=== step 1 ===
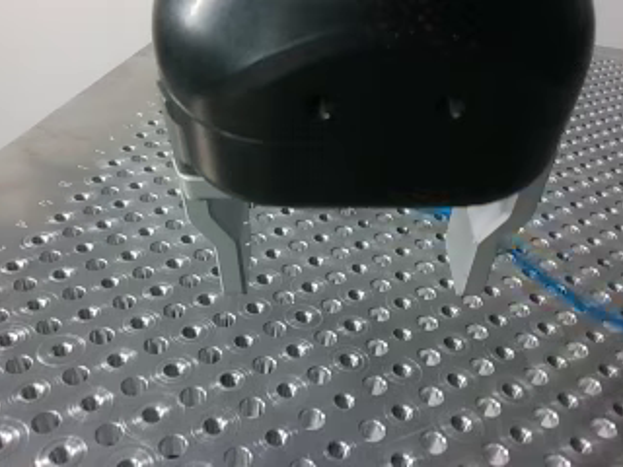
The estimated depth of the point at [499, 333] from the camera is 0.241 metres.
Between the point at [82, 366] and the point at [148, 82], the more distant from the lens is the point at [148, 82].
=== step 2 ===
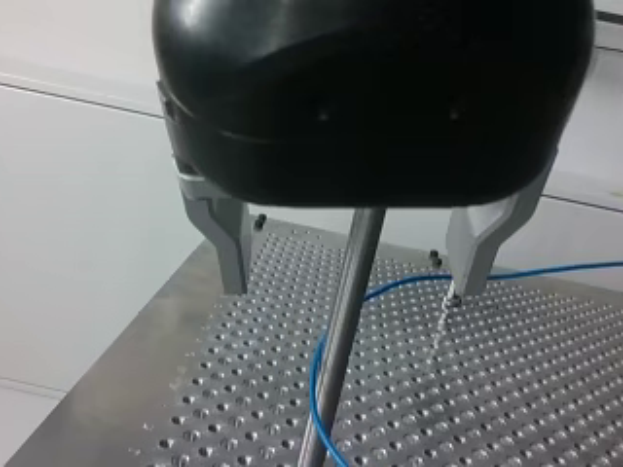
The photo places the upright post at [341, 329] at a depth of 0.234 metres.
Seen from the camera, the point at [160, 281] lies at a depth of 1.244 metres.
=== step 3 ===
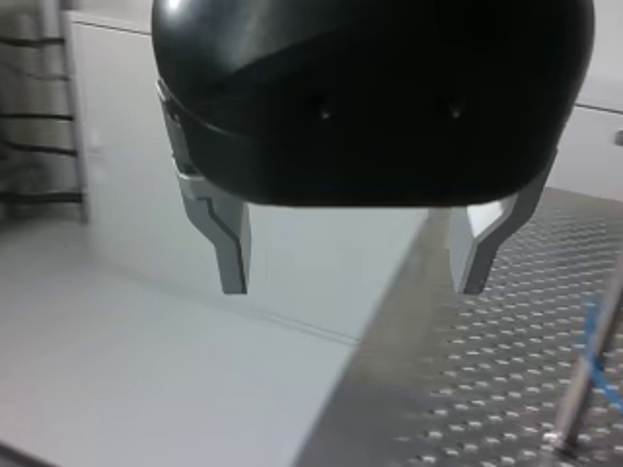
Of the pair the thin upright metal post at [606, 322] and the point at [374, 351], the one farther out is the point at [374, 351].
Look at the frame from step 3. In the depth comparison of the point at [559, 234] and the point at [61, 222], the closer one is the point at [559, 234].
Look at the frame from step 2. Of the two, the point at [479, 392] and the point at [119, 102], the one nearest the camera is the point at [479, 392].
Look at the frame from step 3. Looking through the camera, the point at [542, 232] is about 0.614 metres away.
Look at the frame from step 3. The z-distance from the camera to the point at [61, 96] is 1.767 metres.
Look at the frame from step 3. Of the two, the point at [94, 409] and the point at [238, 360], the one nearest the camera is the point at [94, 409].
